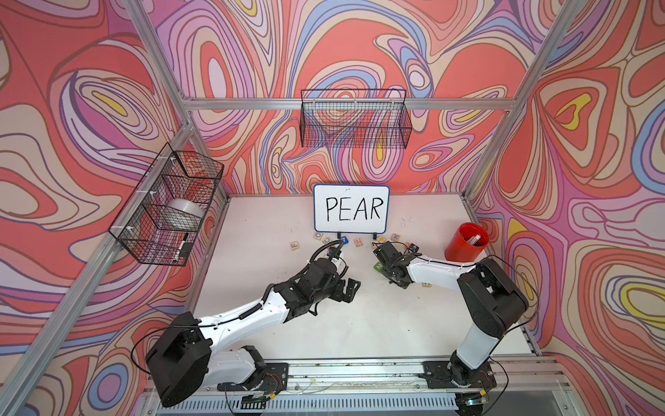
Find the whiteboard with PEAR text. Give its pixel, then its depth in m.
(346, 208), 1.024 m
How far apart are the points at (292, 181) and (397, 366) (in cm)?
85.7
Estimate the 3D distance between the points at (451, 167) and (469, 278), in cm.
79.6
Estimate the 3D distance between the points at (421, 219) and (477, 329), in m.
0.643
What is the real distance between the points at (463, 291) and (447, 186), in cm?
85.9
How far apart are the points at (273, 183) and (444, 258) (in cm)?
82.5
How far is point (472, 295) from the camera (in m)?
0.487
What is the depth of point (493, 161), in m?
1.080
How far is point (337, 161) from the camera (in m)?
1.132
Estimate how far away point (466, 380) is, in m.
0.677
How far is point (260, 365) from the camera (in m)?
0.642
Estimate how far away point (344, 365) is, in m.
0.784
